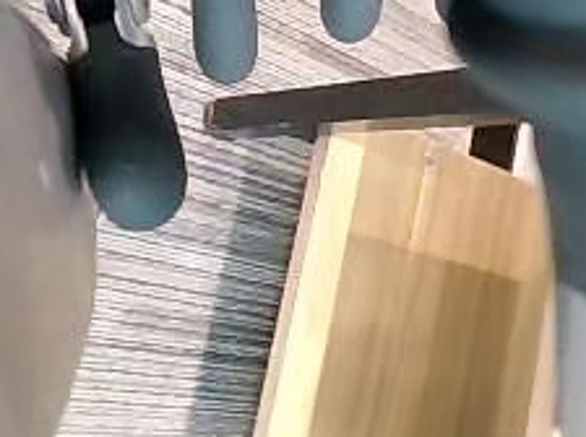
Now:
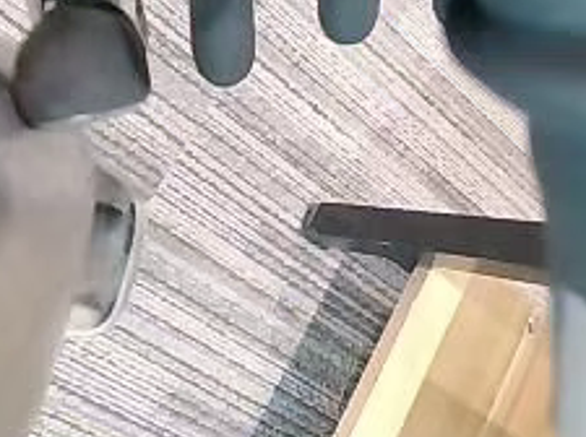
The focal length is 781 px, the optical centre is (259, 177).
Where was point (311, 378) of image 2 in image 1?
[248, 258]
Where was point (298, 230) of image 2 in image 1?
[201, 130]
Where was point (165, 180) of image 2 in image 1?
hidden
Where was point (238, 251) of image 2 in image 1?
hidden
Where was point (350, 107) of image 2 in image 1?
hidden
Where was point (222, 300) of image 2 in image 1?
hidden
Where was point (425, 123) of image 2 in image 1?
out of view
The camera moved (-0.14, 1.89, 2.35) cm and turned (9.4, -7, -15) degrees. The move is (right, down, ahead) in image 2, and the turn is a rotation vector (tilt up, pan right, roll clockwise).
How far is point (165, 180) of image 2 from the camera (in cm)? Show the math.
Match in image 1: hidden, so can't triangulate
Depth by eye ≈ 46.1 cm
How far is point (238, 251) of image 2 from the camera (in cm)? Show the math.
Match in image 1: hidden, so can't triangulate
Depth by eye ≈ 48.7 cm
